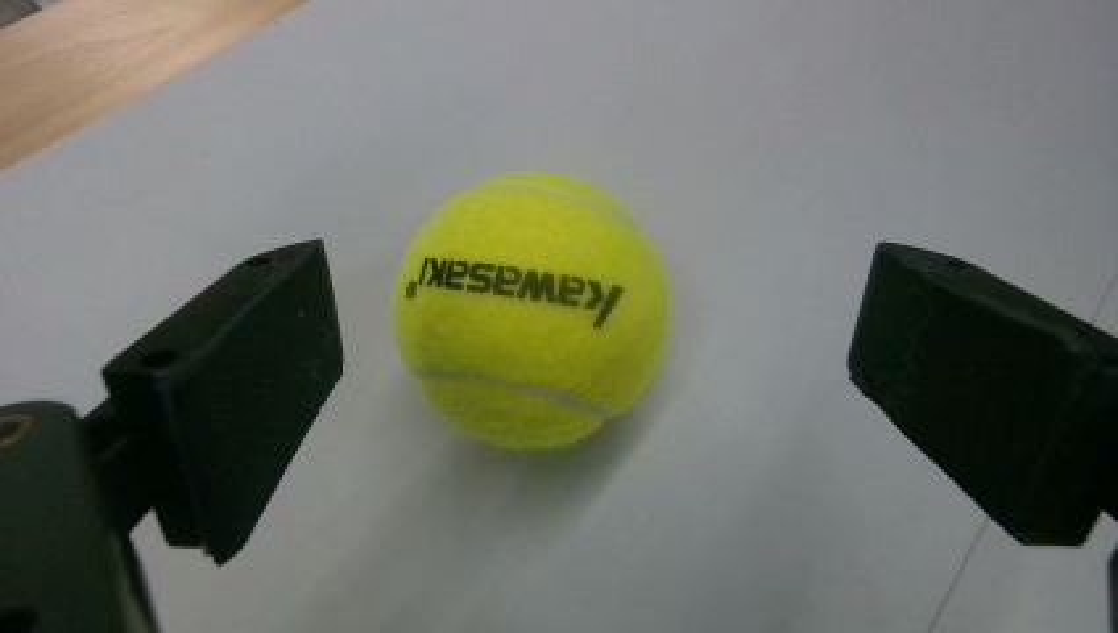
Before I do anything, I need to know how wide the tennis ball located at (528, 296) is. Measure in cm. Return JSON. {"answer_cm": 5.9}
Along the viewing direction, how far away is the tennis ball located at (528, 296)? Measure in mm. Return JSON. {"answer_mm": 111}
